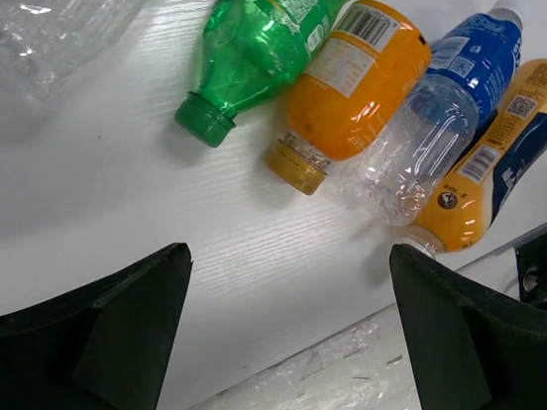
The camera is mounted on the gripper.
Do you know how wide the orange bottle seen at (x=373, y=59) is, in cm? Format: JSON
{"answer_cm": 5.7}

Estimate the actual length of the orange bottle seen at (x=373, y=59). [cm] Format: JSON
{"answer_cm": 11.6}

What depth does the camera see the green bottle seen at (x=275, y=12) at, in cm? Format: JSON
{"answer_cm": 19.9}

